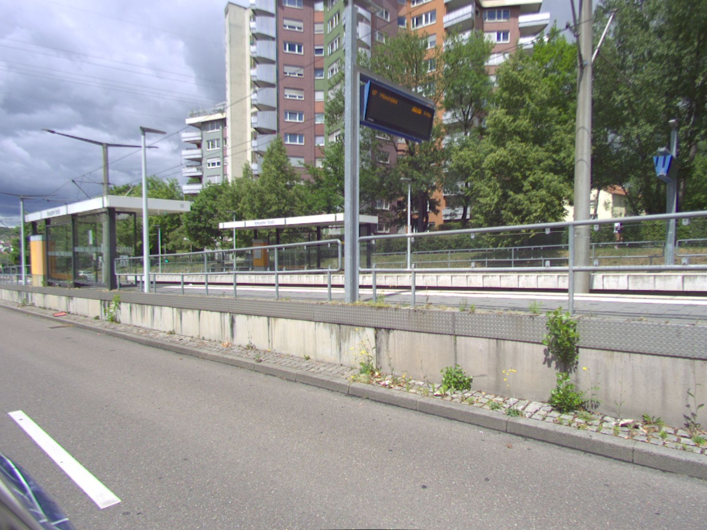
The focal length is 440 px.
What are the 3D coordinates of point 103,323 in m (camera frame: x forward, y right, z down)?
(12.70, -6.98, 1.59)

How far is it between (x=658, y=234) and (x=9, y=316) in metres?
31.0

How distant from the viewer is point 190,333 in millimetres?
9318

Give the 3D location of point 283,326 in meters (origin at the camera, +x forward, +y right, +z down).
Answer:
(7.06, -1.10, 0.94)

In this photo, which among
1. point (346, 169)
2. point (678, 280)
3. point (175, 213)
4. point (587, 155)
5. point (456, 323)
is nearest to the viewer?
point (456, 323)

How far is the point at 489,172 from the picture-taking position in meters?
23.0

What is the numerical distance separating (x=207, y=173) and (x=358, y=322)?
7170 cm

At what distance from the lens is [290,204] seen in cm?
4036

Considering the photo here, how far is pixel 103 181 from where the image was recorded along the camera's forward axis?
29535 millimetres

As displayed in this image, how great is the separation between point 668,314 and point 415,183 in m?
33.1

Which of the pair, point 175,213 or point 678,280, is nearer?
point 678,280

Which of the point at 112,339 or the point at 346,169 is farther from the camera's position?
the point at 112,339

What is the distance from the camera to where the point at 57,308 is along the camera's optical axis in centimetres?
1653

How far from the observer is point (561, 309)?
4.51 meters

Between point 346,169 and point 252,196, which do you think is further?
point 252,196

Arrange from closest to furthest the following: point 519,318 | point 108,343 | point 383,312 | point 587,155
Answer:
point 519,318
point 383,312
point 587,155
point 108,343

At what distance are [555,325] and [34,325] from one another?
15240 mm

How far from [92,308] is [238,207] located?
28238mm

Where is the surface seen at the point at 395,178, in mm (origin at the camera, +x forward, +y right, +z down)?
(33804, 3271, -6454)

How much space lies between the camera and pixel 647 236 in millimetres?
24222

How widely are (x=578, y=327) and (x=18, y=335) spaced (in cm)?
1319

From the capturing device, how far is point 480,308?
15.8ft

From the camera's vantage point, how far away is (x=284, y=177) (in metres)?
37.9
